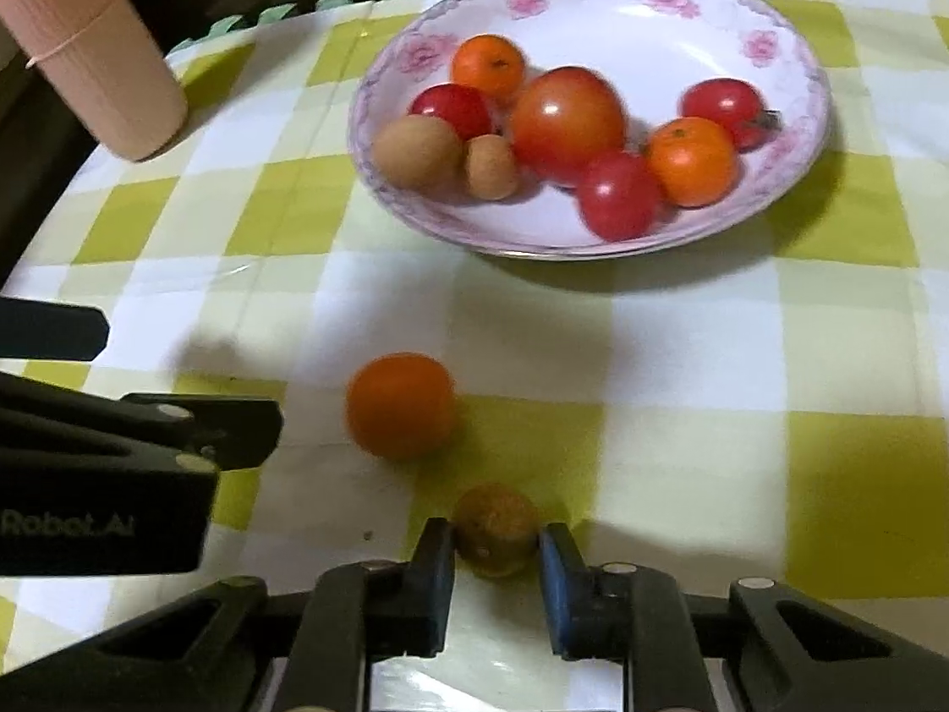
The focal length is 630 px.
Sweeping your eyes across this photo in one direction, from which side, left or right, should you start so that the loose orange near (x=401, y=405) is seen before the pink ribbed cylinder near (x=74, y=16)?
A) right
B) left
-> A
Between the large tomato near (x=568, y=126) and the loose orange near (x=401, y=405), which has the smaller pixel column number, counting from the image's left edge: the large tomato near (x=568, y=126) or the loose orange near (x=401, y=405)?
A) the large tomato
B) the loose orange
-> B
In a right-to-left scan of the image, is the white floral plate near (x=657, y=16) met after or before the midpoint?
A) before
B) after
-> A
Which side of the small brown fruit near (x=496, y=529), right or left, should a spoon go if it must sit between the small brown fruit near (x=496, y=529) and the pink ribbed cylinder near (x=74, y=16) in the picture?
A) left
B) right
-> A
